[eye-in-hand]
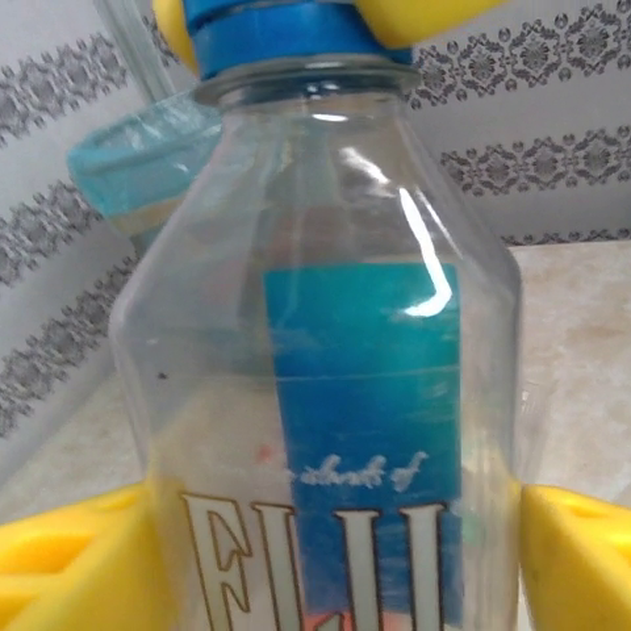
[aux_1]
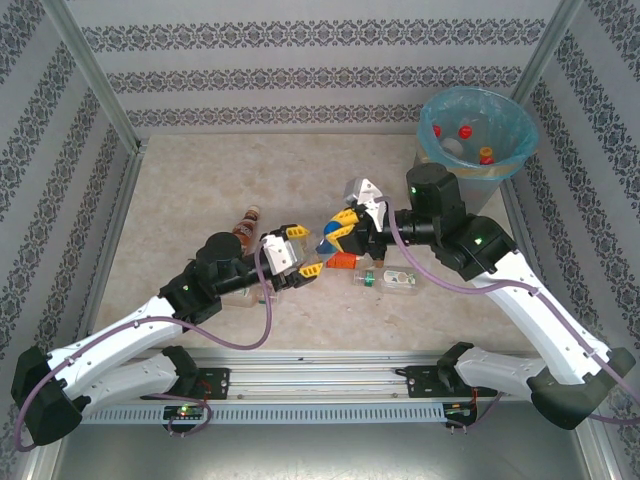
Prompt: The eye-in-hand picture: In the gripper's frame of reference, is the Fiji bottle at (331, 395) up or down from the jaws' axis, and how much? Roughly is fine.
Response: 4 cm up relative to the gripper axis.

